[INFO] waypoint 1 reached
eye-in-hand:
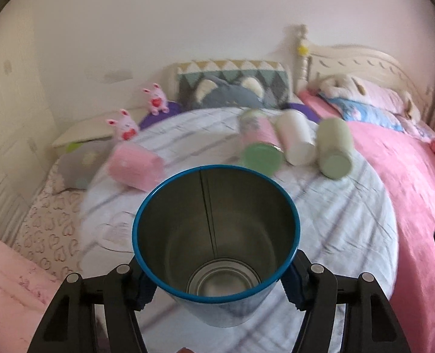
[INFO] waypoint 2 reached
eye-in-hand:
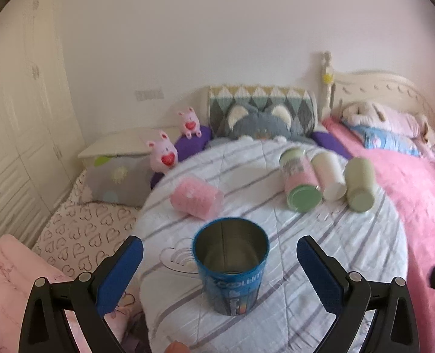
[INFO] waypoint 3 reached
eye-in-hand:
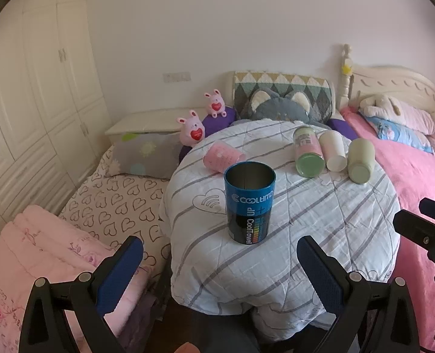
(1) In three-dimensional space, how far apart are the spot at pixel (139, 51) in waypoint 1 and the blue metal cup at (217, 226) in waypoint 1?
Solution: Looks like 1359 millimetres.
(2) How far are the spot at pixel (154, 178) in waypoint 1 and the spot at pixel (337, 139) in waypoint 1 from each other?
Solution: About 285 millimetres.
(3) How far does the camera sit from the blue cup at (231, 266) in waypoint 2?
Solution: 194 millimetres from the camera.
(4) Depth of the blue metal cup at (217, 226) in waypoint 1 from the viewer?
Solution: Somewhere near 116 millimetres.
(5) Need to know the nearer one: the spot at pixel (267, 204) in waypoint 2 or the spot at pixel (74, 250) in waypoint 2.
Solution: The closer one is the spot at pixel (267, 204) in waypoint 2.
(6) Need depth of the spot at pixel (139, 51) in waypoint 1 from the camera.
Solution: It's roughly 984 millimetres from the lens.
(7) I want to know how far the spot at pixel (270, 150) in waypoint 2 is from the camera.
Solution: Around 497 millimetres.
